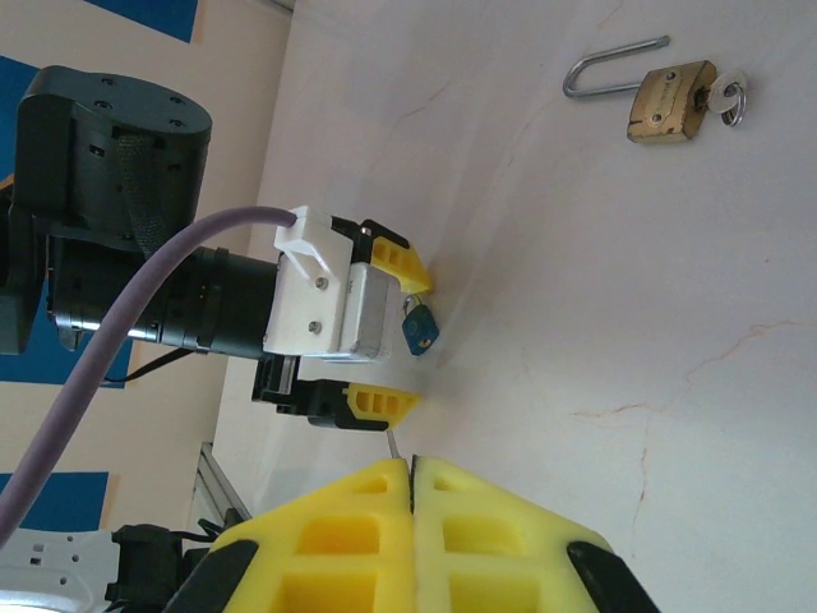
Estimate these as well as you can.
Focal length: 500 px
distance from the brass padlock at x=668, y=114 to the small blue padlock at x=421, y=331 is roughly 18.3 centimeters
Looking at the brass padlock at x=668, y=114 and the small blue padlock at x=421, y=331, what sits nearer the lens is the brass padlock.
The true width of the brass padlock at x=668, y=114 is 2.8 centimeters.
